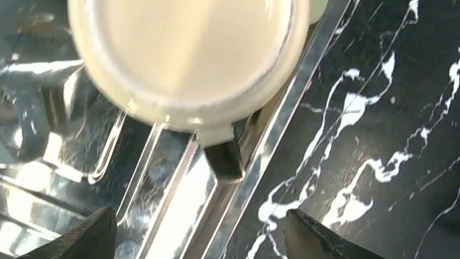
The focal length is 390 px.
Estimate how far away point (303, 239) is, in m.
0.119
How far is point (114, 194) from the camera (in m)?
0.235
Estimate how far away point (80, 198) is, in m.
0.237
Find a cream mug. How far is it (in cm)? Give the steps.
Pixel: (190, 14)
Endpoints: (78, 51), (301, 51)
Size in the image = 301 − 78 = 223 px
Real size ≈ 7.6 cm
Distance = focal length × real size ÷ size in the image = 390 × 7.6 ÷ 223 = 13.3 cm
